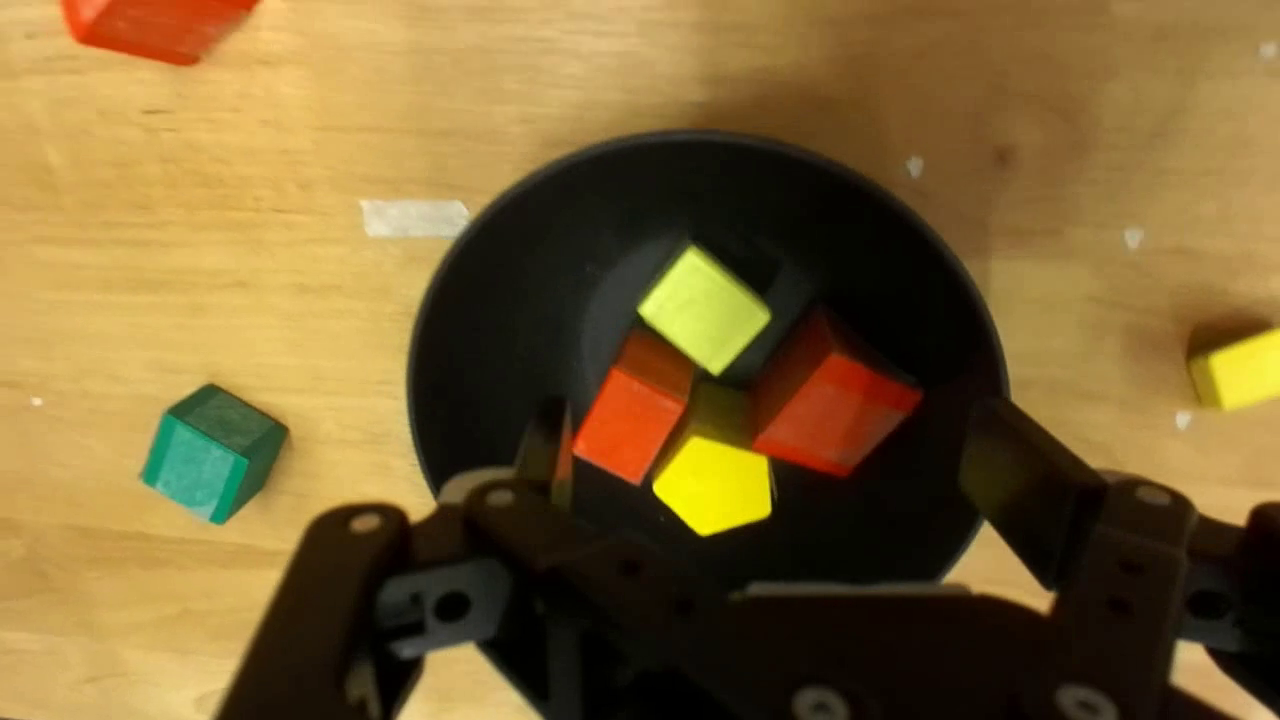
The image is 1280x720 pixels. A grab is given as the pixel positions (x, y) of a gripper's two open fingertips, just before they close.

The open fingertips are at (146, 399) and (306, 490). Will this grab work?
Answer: Yes

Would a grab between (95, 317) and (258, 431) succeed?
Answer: No

